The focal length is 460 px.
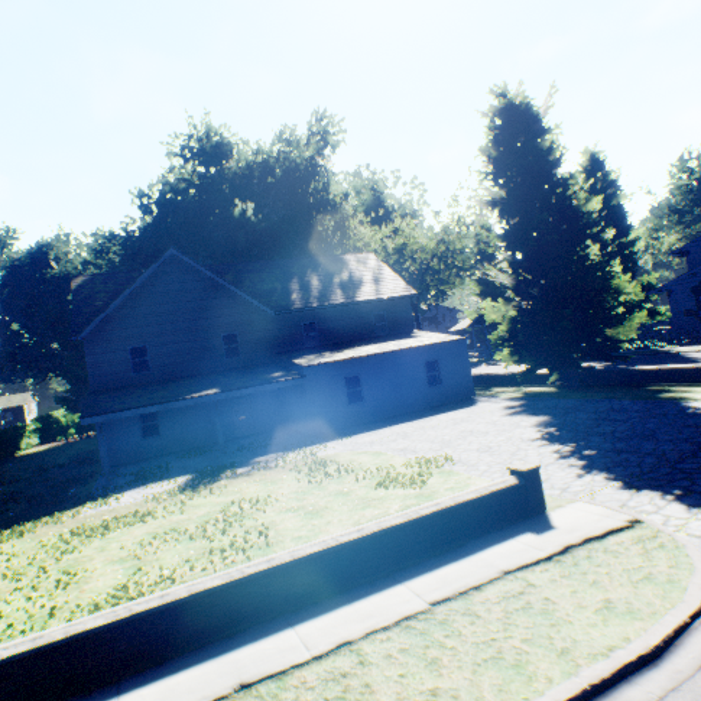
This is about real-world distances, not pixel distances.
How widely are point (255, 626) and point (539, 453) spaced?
381 inches

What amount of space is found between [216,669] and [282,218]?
1490 inches

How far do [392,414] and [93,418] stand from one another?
568 inches

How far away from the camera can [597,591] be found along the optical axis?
20.7 ft

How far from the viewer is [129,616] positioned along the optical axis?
6136mm

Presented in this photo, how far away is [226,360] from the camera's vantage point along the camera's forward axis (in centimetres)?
2656

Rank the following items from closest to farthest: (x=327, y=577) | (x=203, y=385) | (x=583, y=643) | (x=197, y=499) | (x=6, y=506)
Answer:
1. (x=583, y=643)
2. (x=327, y=577)
3. (x=197, y=499)
4. (x=6, y=506)
5. (x=203, y=385)

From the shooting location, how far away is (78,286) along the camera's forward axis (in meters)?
27.0

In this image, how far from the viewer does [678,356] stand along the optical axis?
3045cm

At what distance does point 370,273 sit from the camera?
110 ft

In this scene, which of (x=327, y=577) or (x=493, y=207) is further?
(x=493, y=207)

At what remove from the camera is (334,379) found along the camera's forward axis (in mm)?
23896

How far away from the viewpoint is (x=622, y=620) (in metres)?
5.68

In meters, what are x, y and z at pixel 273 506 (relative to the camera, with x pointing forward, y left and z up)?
(12.45, 2.08, -4.16)

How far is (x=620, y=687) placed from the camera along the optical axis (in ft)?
16.0

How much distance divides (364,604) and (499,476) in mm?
6327

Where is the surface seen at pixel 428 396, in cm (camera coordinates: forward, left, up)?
(2618, -429, -253)

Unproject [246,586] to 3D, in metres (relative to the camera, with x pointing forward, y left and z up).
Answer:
(6.82, 1.54, -3.44)

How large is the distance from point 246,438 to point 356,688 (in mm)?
21194

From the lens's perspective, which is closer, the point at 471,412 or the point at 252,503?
the point at 252,503

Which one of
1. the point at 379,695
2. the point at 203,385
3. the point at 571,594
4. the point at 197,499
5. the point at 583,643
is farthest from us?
the point at 203,385

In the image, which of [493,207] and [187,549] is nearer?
[187,549]

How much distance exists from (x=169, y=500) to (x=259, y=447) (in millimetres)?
7412
